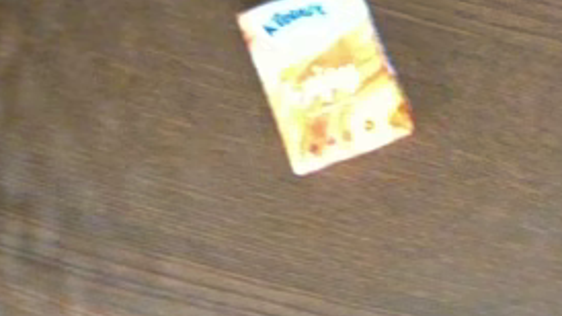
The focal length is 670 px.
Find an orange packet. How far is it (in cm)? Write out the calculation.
Position in the image: (337, 99)
Edge pixels: (267, 94), (384, 51)
Apparent size = sqrt((384 - 267)**2 + (94 - 51)**2) = 125 px
Physical size ~ 5.3 cm
Depth = focal length * physical size / apparent size = 670 * 5.3 / 125 = 28.4 cm
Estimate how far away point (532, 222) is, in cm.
29.9
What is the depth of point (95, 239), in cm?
32.9
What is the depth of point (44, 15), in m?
0.328
